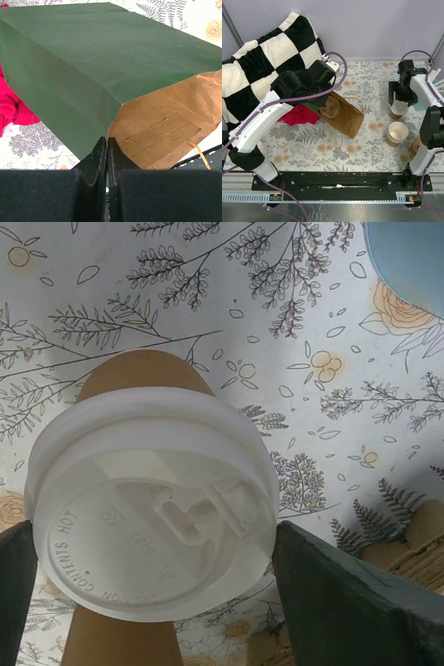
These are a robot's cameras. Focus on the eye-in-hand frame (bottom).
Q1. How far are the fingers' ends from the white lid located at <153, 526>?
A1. About 0.8 centimeters straight-line.

